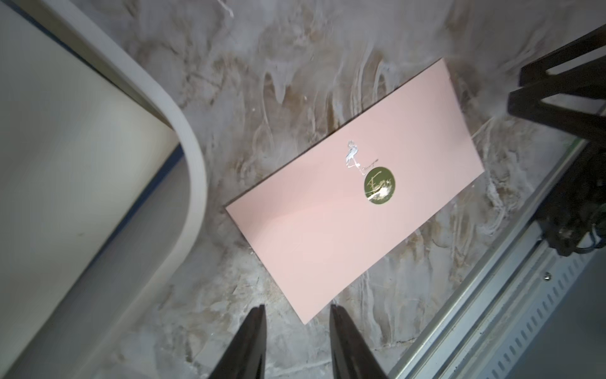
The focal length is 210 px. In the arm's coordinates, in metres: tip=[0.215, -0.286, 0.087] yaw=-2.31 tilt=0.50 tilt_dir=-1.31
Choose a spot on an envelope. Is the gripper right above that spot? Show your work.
Envelope: pixel (339, 206)
Spot straight below the gripper: (272, 261)
Error right in the picture: about 0.057 m
Error up in the picture: about 0.038 m
Picture right, in the arm's axes = (cos(yaw), sin(yaw)) = (cos(-2.31), sin(-2.31)) = (-0.674, -0.739)
Picture up, in the arm's axes = (-sin(yaw), cos(yaw)) = (0.739, -0.674)
Move = error right * picture right + error up * picture up = 0.057 * (-0.674, -0.739) + 0.038 * (0.739, -0.674) = (-0.010, -0.068) m
Goal = tip + move = (0.215, -0.286) + (-0.010, -0.068) = (0.205, -0.354) m
Distance to move = sqrt((-0.010)^2 + (-0.068)^2) = 0.069 m
Lined up (within 0.02 m)? 0.069 >= 0.02, so no
